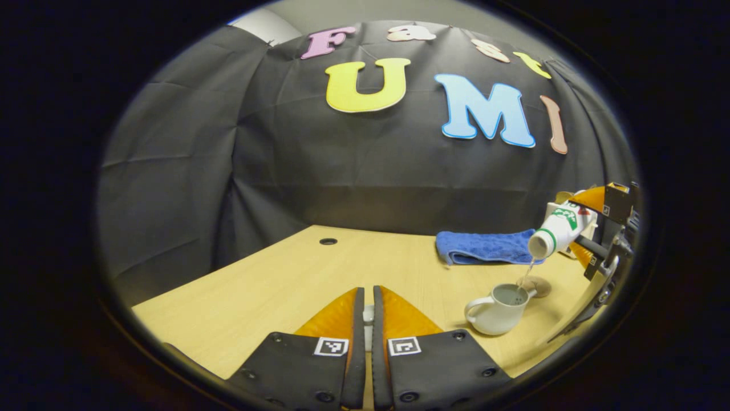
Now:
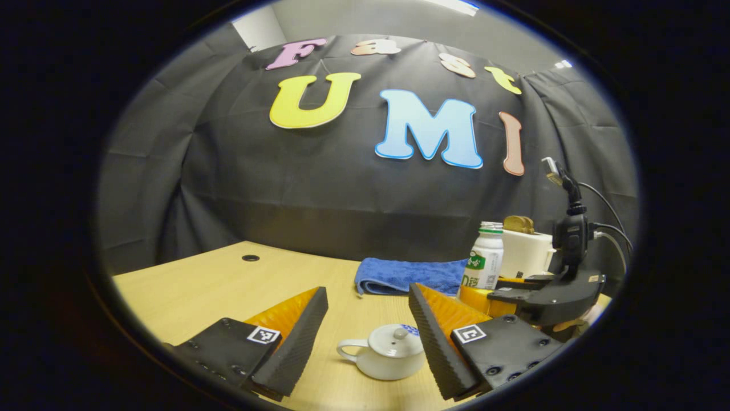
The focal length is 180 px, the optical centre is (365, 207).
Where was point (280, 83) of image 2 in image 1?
[327, 70]
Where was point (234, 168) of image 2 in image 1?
[297, 154]
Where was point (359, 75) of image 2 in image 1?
[408, 60]
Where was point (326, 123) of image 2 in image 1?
[391, 106]
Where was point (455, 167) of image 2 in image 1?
[512, 146]
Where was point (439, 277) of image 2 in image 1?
[509, 247]
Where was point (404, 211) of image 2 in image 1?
[473, 188]
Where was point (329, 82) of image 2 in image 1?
[381, 67]
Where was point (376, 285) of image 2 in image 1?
[461, 256]
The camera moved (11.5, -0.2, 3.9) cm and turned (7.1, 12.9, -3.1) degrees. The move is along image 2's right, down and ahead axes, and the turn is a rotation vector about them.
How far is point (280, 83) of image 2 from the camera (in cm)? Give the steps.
Match in image 1: (327, 70)
Lens distortion: too large to triangulate
Estimated depth ≈ 55.7 cm
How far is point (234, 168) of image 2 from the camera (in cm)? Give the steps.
Match in image 1: (297, 154)
Lens distortion: too large to triangulate
Estimated depth ≈ 55.3 cm
